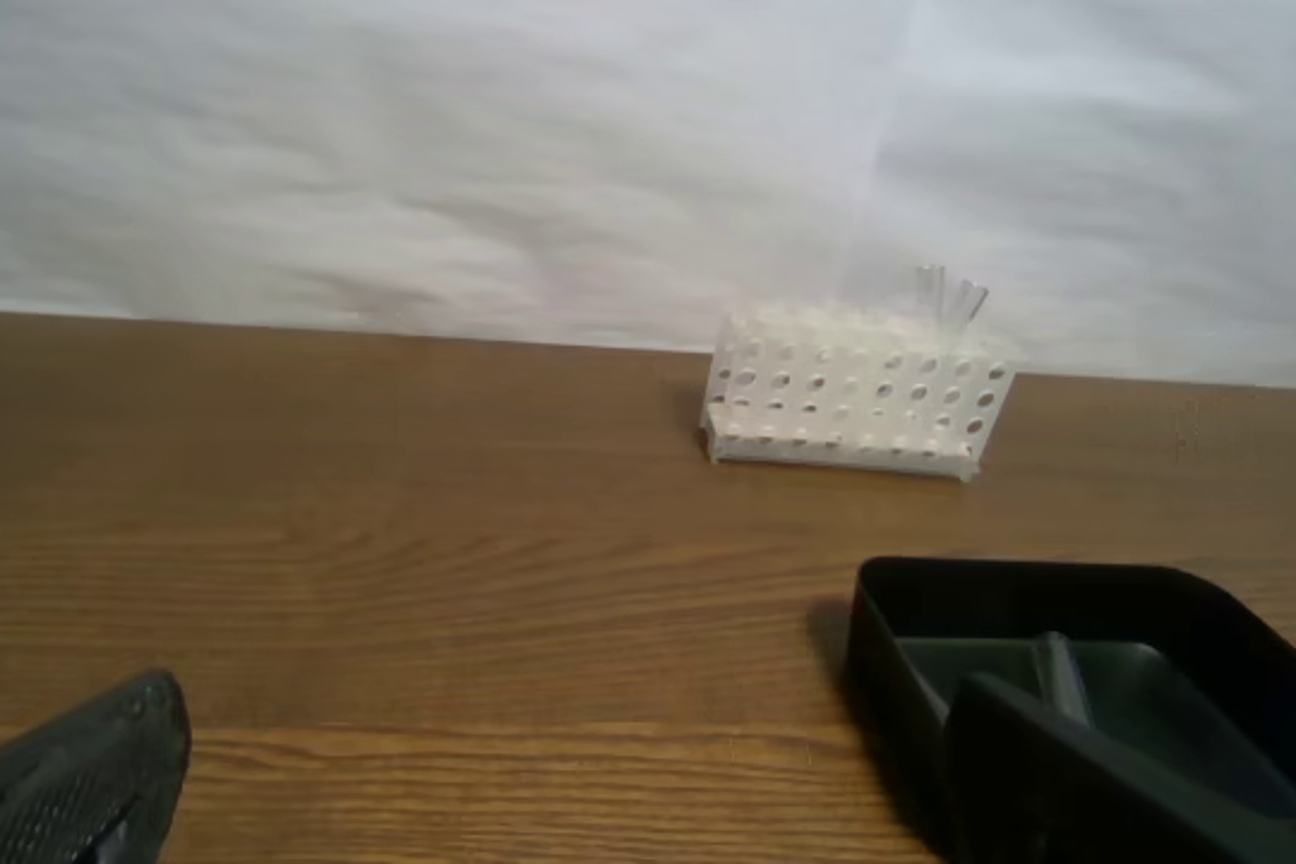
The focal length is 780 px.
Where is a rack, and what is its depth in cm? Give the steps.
Position in the image: (858, 399)
Edge pixels: (713, 354), (1012, 380)
Span in pixels = sqrt((1012 - 713)^2 + (380 - 354)^2) = 300 px
Physical span ≈ 18.9 cm
Depth = focal length * physical span / span in pixels = 780 * 18.9 / 300 = 49.1 cm
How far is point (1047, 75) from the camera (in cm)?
56.5
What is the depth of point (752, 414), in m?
0.491
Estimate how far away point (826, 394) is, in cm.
48.5
